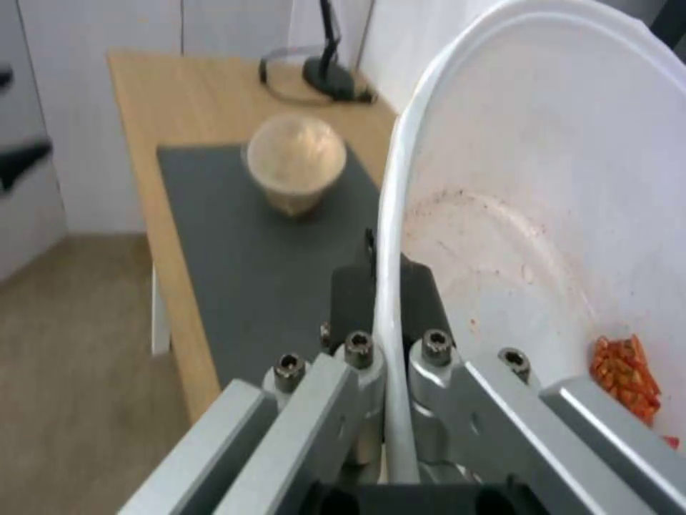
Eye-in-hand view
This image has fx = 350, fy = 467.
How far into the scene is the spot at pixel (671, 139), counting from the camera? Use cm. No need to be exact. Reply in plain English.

The scene depth at the spot at pixel (671, 139) is 18 centimeters.

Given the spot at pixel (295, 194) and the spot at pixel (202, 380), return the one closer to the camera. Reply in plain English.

From the camera's viewpoint, the closer of the spot at pixel (295, 194) and the spot at pixel (202, 380) is the spot at pixel (202, 380).

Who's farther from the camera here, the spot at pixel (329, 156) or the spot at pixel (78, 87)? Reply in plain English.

Ranking the spot at pixel (329, 156) and the spot at pixel (78, 87) by depth, the farther comes out as the spot at pixel (78, 87).

